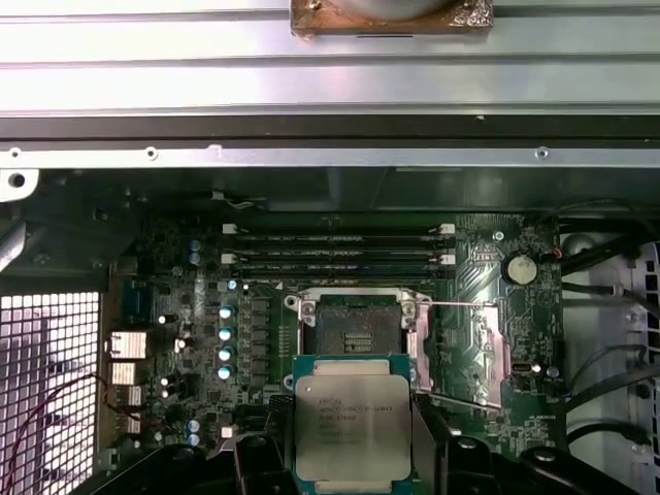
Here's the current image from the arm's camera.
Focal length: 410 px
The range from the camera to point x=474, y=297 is 11 inches.
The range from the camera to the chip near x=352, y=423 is 6 inches.
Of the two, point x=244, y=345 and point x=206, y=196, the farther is point x=244, y=345.
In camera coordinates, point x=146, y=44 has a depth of 13 inches.
